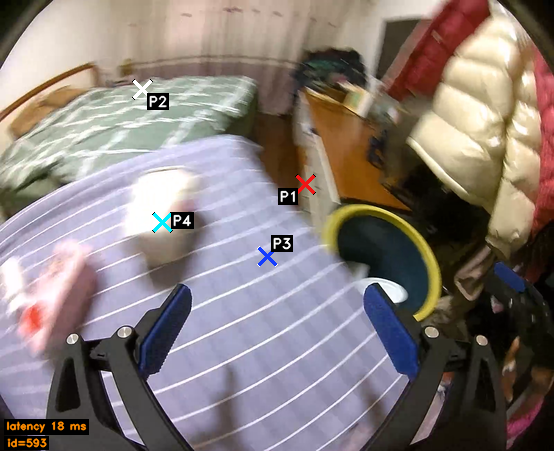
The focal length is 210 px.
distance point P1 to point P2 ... 162.7 centimetres.
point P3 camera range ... 22.3 centimetres.
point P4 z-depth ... 16.6 centimetres.
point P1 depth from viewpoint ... 112.1 centimetres.
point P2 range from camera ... 127.3 centimetres.
